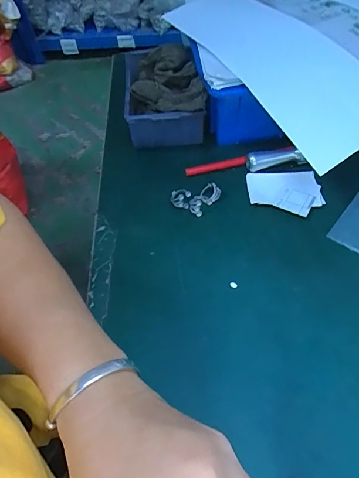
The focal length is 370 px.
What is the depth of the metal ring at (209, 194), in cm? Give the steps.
Endpoints: (202, 202), (218, 186)
Actual size: about 2.4 cm
Size in pixels = sqrt((218 - 202)^2 + (202 - 186)^2) = 23 px
Distance = focal length * actual size / size in pixels = 370 * 2.4 / 23 = 38.6 cm
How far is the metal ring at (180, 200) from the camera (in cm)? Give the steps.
Endpoints: (170, 197), (190, 197)
Actual size: about 2.3 cm
Size in pixels = 190 - 170 = 20 px
Distance = focal length * actual size / size in pixels = 370 * 2.3 / 20 = 42.5 cm
